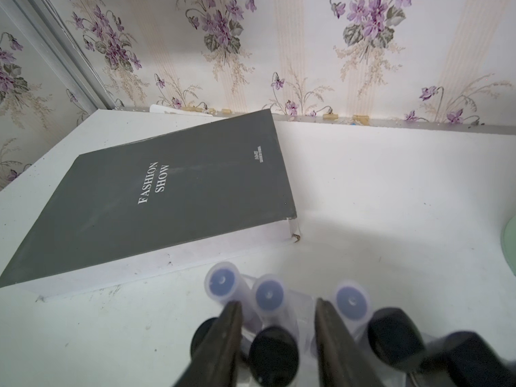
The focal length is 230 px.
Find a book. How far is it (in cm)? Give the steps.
Location: (178, 199)
Opposite edges: (24, 238), (286, 173)
Size in pixels = √((286 − 24)² + (238 − 173)²) = 270 px
Actual size ≈ 26.9 cm
Distance from the camera = focal length × actual size ÷ size in pixels = 230 × 26.9 ÷ 270 = 22.9 cm
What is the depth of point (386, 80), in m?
0.322
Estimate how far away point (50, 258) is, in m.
0.209
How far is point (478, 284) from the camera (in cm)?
18.4
